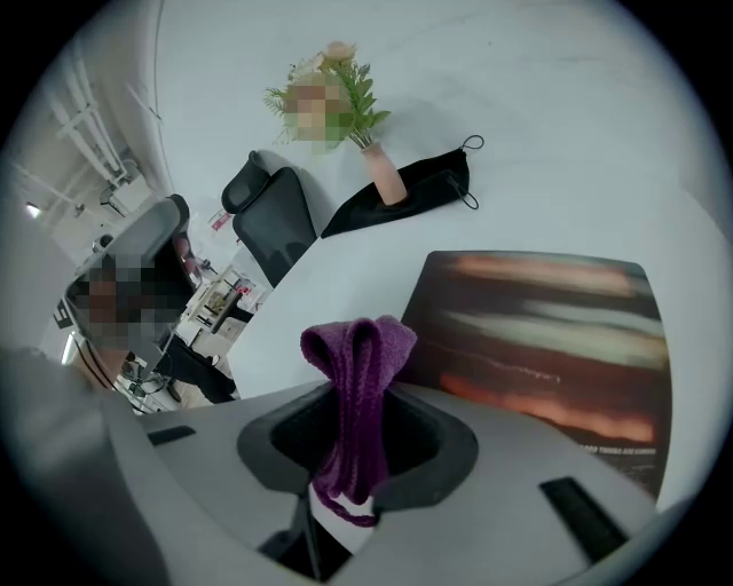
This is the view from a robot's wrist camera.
[request] I want to know how far the spot at pixel (255, 148) is from the camera.
Options: 4.953 m | 0.524 m | 2.343 m | 1.108 m
[reply] 0.524 m
[request] I want to know how far the spot at pixel (349, 372) is from the camera.
Options: 0.126 m | 0.083 m
[reply] 0.083 m
[request] I want to know how far the spot at pixel (260, 367) is from the camera.
Options: 0.119 m | 0.229 m
[reply] 0.229 m
[request] I want to know how far the spot at pixel (351, 157) is from the camera.
Options: 0.224 m | 0.438 m
[reply] 0.438 m
[request] I want to know how far the spot at pixel (221, 215) is from the camera.
Options: 2.187 m | 1.047 m | 3.161 m | 1.514 m
[reply] 1.047 m
[request] I want to know how far the spot at pixel (257, 357) is from the camera.
Options: 0.170 m | 0.250 m | 0.369 m | 0.115 m
[reply] 0.250 m
